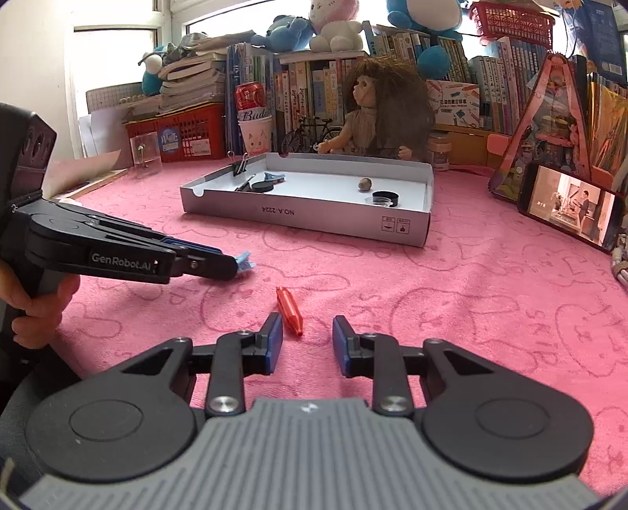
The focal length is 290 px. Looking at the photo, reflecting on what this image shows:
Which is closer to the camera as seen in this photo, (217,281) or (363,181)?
(217,281)

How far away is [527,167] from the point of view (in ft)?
1.052

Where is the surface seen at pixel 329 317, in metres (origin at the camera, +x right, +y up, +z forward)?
(0.012, -0.044, 0.188)

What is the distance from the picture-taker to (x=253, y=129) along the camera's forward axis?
1.968 feet

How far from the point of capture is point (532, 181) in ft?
1.038

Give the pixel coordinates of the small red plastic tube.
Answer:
[289,311]

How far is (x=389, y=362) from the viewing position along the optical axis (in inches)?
3.03

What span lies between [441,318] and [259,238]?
18.6 centimetres

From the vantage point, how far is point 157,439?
1.62 inches

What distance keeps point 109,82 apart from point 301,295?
97.2cm

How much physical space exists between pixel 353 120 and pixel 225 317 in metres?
0.475

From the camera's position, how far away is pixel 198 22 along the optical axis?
0.774 metres

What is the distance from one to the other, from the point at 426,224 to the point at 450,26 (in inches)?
23.70

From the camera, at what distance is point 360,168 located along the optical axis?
470mm

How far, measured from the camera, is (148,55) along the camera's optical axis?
0.630 meters

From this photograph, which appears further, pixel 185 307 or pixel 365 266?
pixel 365 266

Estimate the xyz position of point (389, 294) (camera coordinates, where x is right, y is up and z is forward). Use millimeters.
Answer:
(57, -32, 204)

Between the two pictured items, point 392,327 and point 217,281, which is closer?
point 392,327
